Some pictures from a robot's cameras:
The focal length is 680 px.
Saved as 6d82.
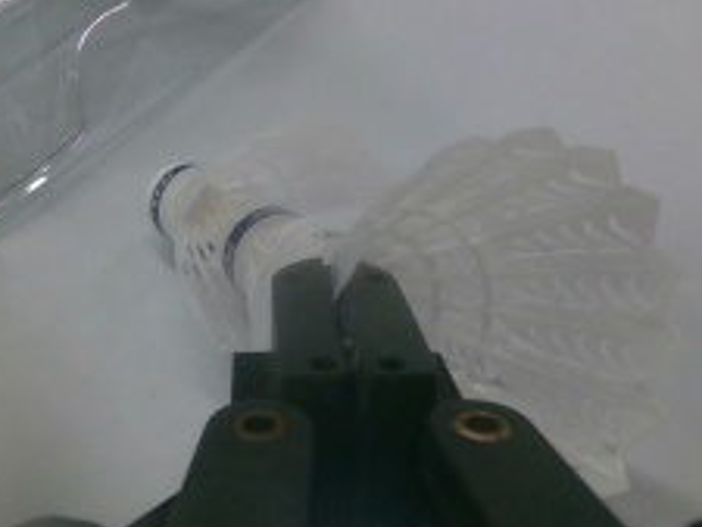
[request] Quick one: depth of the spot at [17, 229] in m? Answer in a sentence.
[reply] From the viewpoint of this photo, the spot at [17, 229] is 0.242 m away.
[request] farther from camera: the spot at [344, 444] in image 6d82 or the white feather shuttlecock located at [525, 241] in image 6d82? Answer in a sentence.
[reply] Seen from the camera, of the spot at [344, 444] in image 6d82 and the white feather shuttlecock located at [525, 241] in image 6d82 the further one is the white feather shuttlecock located at [525, 241] in image 6d82.
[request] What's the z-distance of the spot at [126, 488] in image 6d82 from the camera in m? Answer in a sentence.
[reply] The z-distance from the camera to the spot at [126, 488] in image 6d82 is 0.163 m.
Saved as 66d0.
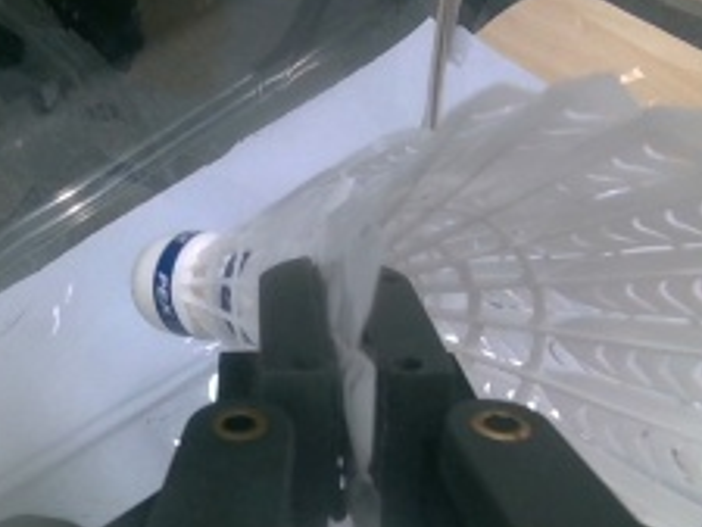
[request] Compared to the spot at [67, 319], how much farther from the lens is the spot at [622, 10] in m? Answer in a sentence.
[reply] The spot at [622, 10] sits deeper in the scene than the spot at [67, 319], by 0.130 m.
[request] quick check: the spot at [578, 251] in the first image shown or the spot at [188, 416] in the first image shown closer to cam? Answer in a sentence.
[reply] Comparing the spot at [578, 251] in the first image shown with the spot at [188, 416] in the first image shown, the nearer to the camera is the spot at [578, 251] in the first image shown.
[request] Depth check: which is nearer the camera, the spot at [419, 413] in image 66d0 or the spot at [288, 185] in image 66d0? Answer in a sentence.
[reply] Of the two, the spot at [419, 413] in image 66d0 and the spot at [288, 185] in image 66d0, the one nearest the camera is the spot at [419, 413] in image 66d0.
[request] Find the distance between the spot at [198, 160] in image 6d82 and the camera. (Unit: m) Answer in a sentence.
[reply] From where the picture was taken, the spot at [198, 160] in image 6d82 is about 0.245 m away.
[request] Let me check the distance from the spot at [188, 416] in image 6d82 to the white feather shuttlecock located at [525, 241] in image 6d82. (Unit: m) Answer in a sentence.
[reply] The direct distance between the spot at [188, 416] in image 6d82 and the white feather shuttlecock located at [525, 241] in image 6d82 works out to 0.094 m.
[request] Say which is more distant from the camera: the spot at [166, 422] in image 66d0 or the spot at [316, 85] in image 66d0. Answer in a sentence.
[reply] Of the spot at [166, 422] in image 66d0 and the spot at [316, 85] in image 66d0, the more remote from the camera is the spot at [316, 85] in image 66d0.
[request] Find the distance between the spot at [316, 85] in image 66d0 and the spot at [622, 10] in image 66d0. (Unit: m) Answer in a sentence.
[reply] distance from the spot at [316, 85] in image 66d0 to the spot at [622, 10] in image 66d0 is roughly 0.186 m
